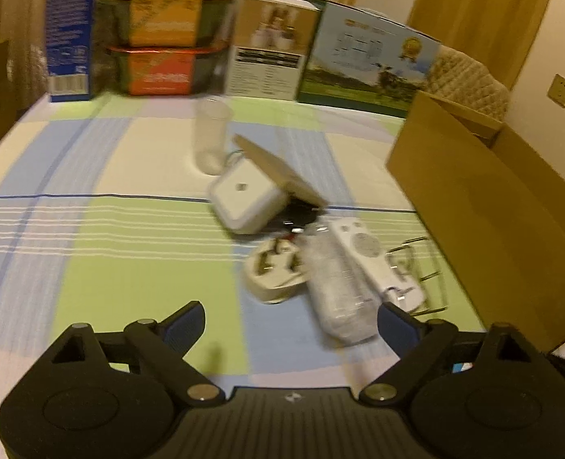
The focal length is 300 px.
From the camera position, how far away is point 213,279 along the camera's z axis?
0.238 metres

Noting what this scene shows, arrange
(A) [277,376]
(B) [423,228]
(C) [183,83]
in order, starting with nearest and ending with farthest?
(A) [277,376] → (B) [423,228] → (C) [183,83]

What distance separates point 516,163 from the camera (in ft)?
1.249

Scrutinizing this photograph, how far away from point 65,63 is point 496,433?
22.79 inches

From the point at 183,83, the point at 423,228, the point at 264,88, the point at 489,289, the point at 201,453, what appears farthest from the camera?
the point at 264,88

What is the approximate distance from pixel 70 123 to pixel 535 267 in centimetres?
58.4

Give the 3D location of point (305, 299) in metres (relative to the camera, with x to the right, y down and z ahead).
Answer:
(0.018, 0.057, 0.243)

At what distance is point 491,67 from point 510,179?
78.1 centimetres

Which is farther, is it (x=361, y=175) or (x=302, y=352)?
(x=361, y=175)

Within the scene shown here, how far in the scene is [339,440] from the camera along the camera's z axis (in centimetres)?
4.6

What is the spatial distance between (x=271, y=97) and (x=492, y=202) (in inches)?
16.12

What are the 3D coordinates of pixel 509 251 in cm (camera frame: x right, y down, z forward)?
(21.1, 2.1, 22.4)

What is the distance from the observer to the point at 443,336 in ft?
0.274

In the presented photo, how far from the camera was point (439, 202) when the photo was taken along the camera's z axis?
1.053 ft

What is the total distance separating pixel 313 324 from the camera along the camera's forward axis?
8.94 inches

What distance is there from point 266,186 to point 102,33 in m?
0.399

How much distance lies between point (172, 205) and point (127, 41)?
11.78 inches

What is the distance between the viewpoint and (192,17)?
0.346m

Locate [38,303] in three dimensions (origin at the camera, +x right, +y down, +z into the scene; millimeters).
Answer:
(-193, 58, 176)

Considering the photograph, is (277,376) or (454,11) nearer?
(277,376)

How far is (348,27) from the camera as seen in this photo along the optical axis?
1.409 feet

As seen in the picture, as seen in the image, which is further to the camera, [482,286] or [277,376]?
[482,286]

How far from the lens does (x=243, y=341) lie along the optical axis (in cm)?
20.5
